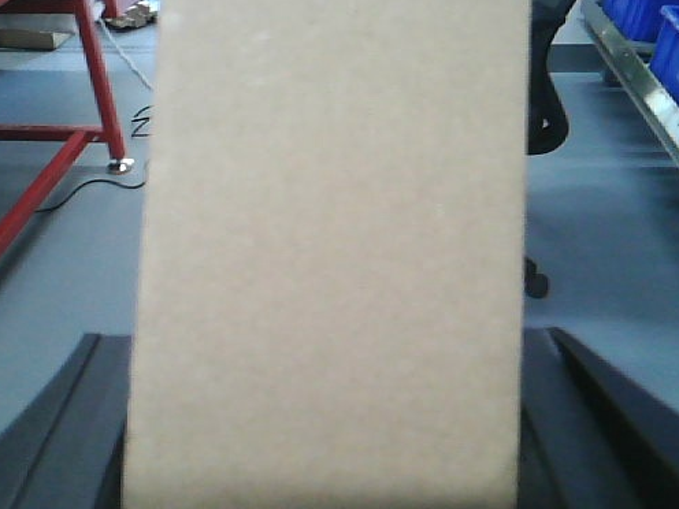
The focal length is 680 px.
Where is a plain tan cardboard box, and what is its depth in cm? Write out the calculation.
Position in the image: (327, 349)
Opposite edges: (147, 208), (521, 218)
Size in the image = sqrt((521 - 147)^2 + (218 - 208)^2) = 374 px
Physical size: about 4.4 cm
Depth = focal length * physical size / size in the image = 680 * 4.4 / 374 = 8.0 cm
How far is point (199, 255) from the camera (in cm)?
7.8
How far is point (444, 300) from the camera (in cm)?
7.7
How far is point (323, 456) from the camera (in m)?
0.075
